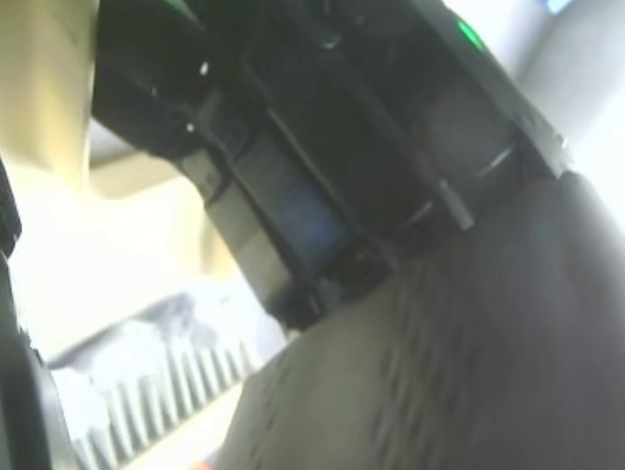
The surface at x=577, y=4 and the surface at x=213, y=334 are 13.1in apart.
In camera coordinates, the surface at x=567, y=39 has a depth of 15.3in.
The nearer to the camera, of the surface at x=213, y=334 and the surface at x=595, y=125, is the surface at x=213, y=334.
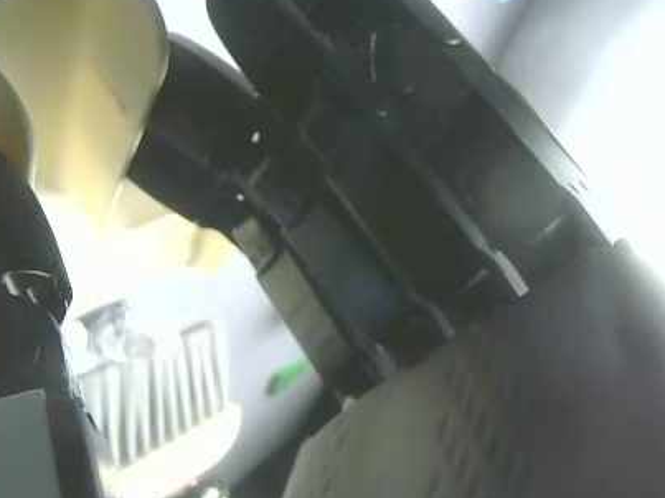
The surface at x=631, y=88 and the surface at x=284, y=353 are 15.3in apart.
In camera coordinates, the surface at x=542, y=55 has a depth of 15.1in.
The nearer to the camera, of the surface at x=264, y=414 and the surface at x=278, y=350, is the surface at x=278, y=350.
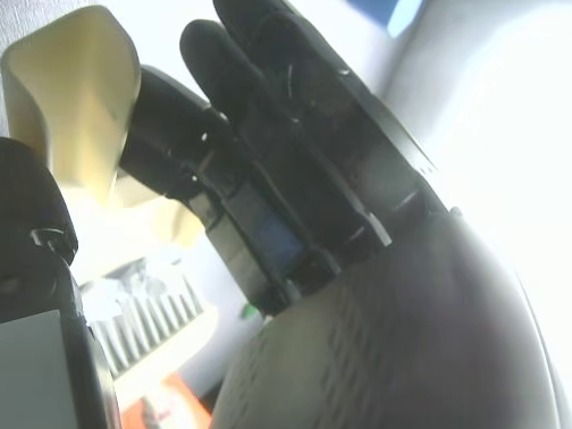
The surface at x=149, y=286 and the surface at x=127, y=303 are 1.8in apart.
In camera coordinates, the surface at x=509, y=208 has a depth of 15.8in.
The nearer to the camera, of the surface at x=421, y=95 and the surface at x=127, y=303, is the surface at x=127, y=303.
